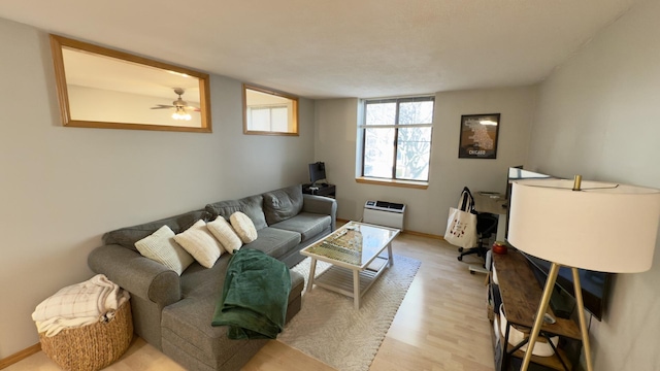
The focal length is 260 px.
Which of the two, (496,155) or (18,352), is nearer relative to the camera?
(18,352)

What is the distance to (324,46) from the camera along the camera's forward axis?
2.11m

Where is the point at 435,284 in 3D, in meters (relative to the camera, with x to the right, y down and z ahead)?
(1.18, 1.11, 2.92)

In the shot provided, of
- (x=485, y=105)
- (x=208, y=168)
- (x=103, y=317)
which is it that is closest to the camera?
(x=103, y=317)

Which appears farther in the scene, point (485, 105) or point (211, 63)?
point (485, 105)

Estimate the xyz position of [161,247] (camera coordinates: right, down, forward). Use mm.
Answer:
(-1414, 523, 2189)

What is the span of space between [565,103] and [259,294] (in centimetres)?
300

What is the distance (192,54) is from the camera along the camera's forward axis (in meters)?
2.34

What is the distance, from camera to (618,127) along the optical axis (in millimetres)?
1428

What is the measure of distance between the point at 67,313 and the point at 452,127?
4.63 metres

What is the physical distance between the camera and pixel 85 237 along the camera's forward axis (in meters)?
2.16

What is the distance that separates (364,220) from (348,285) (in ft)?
6.54

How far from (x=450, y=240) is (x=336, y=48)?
8.82ft

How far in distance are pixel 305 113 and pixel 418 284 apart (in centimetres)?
342

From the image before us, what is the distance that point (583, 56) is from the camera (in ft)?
6.59

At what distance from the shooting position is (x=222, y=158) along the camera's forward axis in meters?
3.34

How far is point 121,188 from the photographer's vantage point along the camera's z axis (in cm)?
236

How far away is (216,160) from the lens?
326 cm

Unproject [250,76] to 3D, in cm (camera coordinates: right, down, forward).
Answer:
(-97, -133, 318)

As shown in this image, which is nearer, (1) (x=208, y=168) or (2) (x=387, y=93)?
(1) (x=208, y=168)

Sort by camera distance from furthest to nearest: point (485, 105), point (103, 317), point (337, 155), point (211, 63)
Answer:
point (337, 155), point (485, 105), point (211, 63), point (103, 317)

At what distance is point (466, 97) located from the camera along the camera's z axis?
3.86 m

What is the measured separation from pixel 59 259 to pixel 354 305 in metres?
2.46
